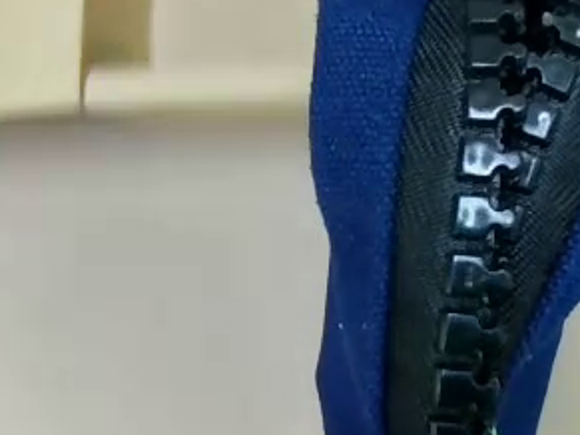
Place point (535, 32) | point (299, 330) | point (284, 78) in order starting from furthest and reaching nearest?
point (299, 330), point (284, 78), point (535, 32)

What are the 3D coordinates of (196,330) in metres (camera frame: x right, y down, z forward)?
(-0.057, 0.067, 0.431)

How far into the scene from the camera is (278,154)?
417mm

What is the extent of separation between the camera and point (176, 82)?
0.334 m

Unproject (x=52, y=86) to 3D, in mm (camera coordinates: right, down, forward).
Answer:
(-121, -65, 350)

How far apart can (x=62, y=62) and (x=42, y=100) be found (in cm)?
2.2

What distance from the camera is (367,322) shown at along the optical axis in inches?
4.45

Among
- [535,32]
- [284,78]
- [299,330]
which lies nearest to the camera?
[535,32]

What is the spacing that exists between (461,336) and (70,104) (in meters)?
0.289

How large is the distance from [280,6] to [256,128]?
2.88 inches

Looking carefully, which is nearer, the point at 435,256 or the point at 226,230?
the point at 435,256

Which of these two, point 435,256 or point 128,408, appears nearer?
point 435,256

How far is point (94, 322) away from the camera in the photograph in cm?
44.5

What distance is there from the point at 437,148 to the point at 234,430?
0.358 metres

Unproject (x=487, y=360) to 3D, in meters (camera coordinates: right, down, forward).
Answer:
(0.029, 0.022, 0.105)

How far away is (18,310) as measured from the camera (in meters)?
0.457

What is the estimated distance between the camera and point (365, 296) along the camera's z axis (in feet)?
0.371

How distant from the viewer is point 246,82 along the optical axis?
0.328 meters

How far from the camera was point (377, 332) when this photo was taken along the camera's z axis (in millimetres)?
112

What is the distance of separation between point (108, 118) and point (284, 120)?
0.112 m

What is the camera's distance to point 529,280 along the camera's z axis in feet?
0.342

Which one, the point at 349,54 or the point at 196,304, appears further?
the point at 196,304

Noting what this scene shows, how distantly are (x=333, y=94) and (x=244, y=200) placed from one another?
313 millimetres
